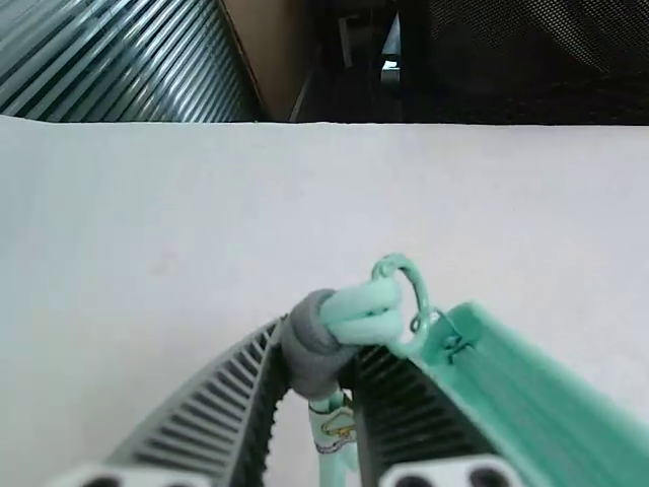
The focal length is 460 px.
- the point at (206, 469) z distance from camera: 3 in
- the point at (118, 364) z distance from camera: 10 in
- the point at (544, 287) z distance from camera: 10 in
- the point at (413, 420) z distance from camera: 4 in
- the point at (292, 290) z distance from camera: 11 in
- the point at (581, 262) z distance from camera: 10 in
